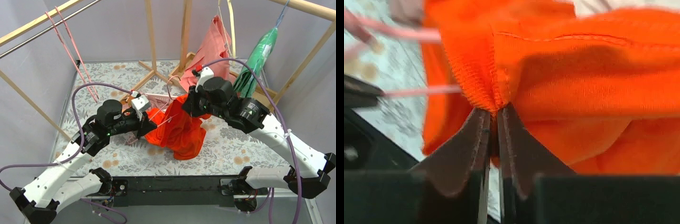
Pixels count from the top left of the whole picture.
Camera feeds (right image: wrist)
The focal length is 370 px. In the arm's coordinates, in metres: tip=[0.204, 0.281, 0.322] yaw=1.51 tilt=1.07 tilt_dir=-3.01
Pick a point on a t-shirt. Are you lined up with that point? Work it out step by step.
T-shirt: at (620, 68)
Where the gripper would land, going straight down: (588, 119)
Offset right in the picture ≈ 0.048 m
Offset up in the picture ≈ 0.019 m
Picture right, in the arm's axes = (cos(yaw), sin(yaw)) = (cos(1.51), sin(1.51)) = (0.061, 0.998)
Picture up, in the arm's axes = (-sin(yaw), cos(yaw)) = (-0.998, 0.061)
Move = offset right × picture right + offset up × picture up = 0.048 × (0.061, 0.998) + 0.019 × (-0.998, 0.061) = (-0.016, 0.049) m
Goal = tip + move = (0.204, 0.281) + (-0.016, 0.049) = (0.188, 0.330) m
Length of the move = √((-0.016)² + 0.049²) = 0.052 m
Lined up (within 0.02 m)? 0.052 ≥ 0.02, so no
